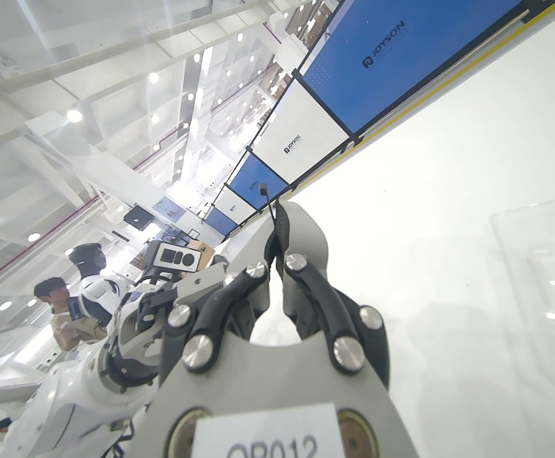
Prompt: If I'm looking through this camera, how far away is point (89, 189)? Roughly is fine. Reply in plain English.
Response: It's 5.8 m away.

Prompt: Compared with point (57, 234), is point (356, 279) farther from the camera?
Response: no

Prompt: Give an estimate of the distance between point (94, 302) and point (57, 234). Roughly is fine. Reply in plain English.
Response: The distance is about 6.4 m.

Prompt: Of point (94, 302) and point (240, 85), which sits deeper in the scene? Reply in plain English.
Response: point (240, 85)

